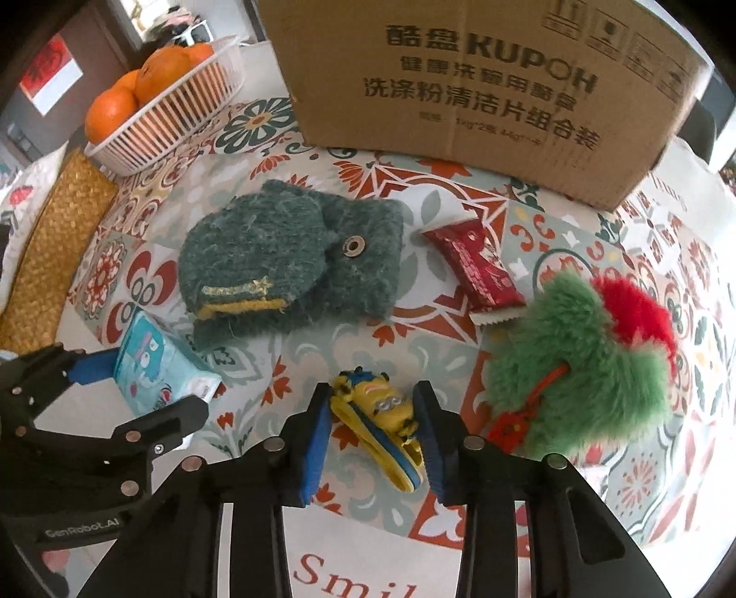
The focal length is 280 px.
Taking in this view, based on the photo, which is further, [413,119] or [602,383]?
[413,119]

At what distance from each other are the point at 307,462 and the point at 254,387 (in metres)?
0.075

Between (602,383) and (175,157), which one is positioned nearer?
(602,383)

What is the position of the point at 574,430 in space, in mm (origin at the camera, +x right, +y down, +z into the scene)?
(74, 42, 78)

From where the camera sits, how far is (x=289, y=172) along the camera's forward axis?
18.0 cm

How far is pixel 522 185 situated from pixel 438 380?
0.460ft

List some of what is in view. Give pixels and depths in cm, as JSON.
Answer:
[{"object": "box", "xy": [483, 87], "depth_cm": 9.8}]

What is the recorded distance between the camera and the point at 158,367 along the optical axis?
11.1 centimetres

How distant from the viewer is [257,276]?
4.68 inches

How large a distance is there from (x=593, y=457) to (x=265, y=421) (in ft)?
0.581

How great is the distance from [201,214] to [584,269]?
26.9 centimetres

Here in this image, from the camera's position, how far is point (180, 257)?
0.120 m

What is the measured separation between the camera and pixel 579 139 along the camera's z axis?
0.330ft

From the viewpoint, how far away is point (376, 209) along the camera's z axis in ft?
0.437

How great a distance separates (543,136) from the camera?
112 millimetres

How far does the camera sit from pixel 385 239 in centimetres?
12.6

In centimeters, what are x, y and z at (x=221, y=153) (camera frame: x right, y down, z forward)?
(-13.8, -15.0, 20.2)
